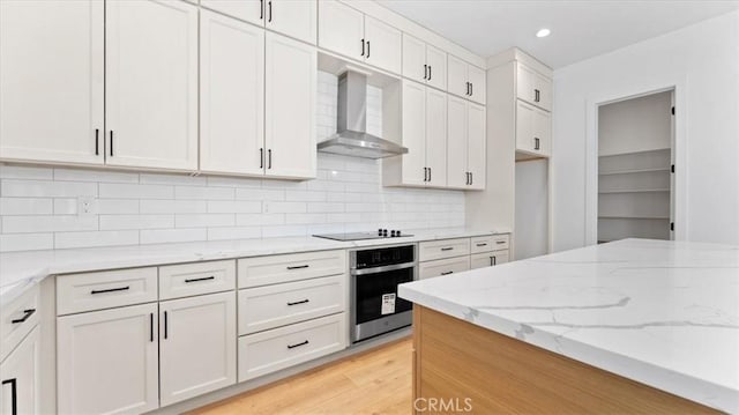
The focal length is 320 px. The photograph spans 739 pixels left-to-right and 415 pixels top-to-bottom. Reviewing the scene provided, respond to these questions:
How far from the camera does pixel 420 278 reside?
2.80 meters

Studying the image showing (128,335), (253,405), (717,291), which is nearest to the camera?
(717,291)

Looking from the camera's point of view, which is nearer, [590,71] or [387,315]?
[387,315]

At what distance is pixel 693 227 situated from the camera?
312cm

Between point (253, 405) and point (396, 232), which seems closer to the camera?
point (253, 405)

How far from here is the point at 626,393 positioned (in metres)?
0.53

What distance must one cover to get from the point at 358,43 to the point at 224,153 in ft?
4.86

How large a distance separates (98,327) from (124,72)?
1.34 metres

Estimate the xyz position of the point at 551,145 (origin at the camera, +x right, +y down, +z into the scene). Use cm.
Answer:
(234, -80, 415)

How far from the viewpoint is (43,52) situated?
5.17ft

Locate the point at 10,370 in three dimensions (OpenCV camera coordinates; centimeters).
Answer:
(-121, 55, 109)

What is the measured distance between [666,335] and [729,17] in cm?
412

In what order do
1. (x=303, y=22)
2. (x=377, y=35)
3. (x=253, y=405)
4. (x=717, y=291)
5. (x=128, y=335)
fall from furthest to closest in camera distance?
(x=377, y=35) > (x=303, y=22) > (x=253, y=405) > (x=128, y=335) > (x=717, y=291)

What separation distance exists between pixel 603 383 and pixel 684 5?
388 cm

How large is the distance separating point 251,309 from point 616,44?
4429 mm

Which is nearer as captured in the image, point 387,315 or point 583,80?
point 387,315

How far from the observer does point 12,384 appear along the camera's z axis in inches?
43.0

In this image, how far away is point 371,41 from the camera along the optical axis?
283 centimetres

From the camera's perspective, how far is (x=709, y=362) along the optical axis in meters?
0.49

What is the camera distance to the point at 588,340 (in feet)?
1.85

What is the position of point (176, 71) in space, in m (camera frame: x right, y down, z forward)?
(-1.16, -0.81, 1.93)

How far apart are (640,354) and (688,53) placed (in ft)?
13.7

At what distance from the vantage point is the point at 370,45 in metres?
2.82
